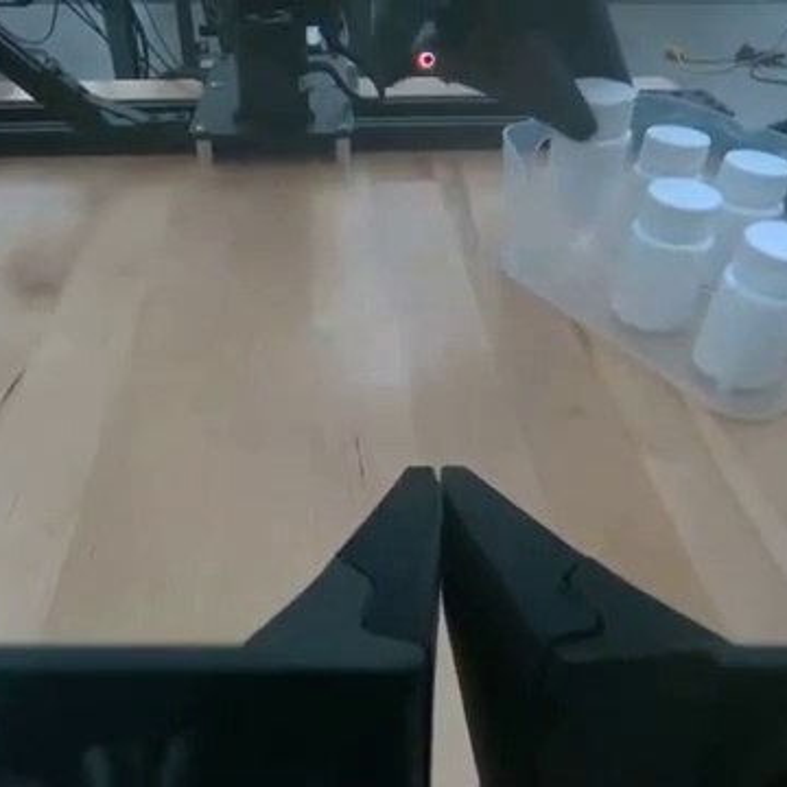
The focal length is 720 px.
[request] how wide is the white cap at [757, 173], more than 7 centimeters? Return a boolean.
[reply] false
